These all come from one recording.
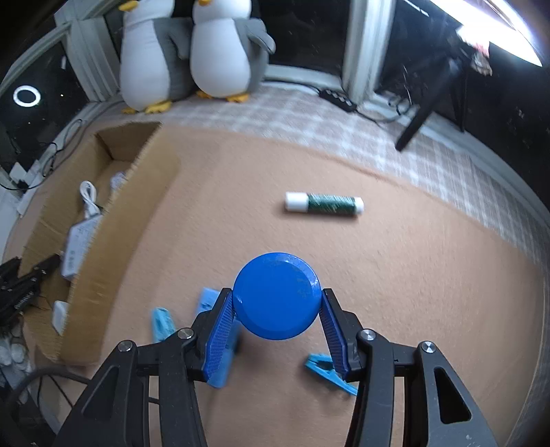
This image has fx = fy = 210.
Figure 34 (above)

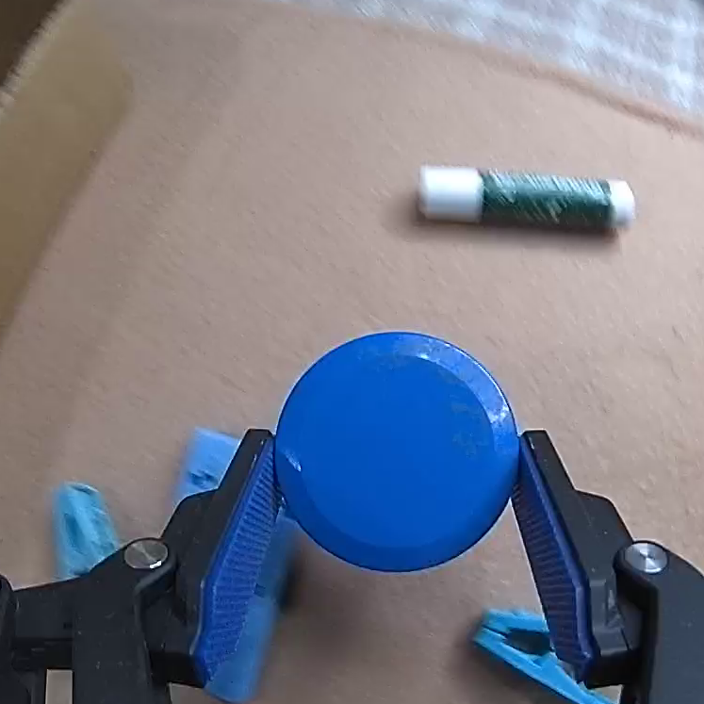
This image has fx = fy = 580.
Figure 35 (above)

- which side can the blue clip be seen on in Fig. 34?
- left
